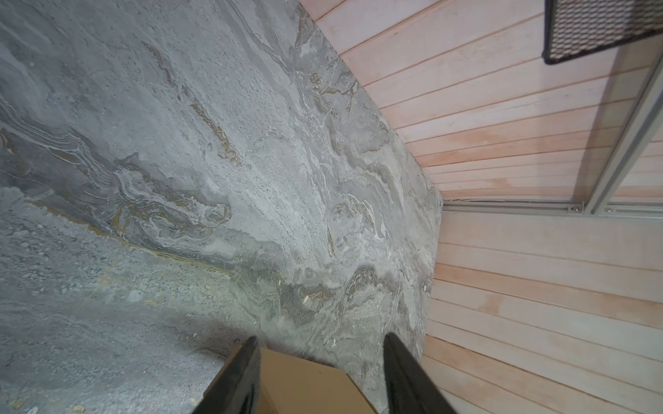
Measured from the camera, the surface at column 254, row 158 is 28.5 cm away.
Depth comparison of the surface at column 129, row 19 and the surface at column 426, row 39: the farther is the surface at column 426, row 39.
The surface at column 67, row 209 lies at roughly 16.6 cm from the camera.
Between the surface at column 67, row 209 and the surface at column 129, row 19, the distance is 15.1 cm.
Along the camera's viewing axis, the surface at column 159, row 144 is 21.0 cm out.
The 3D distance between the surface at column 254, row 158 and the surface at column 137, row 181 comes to 11.9 cm.
